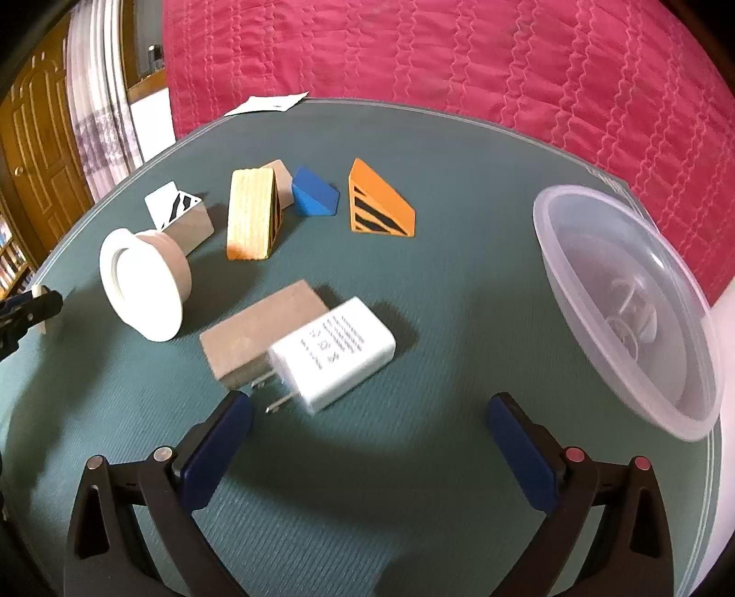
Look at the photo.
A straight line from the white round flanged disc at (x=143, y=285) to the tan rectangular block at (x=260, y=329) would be 7.1 centimetres long.
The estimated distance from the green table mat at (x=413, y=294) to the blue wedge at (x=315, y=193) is 10.0 centimetres.
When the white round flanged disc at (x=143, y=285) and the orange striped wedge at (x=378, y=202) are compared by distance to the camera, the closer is the white round flanged disc.
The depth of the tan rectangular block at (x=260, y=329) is 12.2 centimetres.
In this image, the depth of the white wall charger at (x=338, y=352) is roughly 10.8 centimetres.
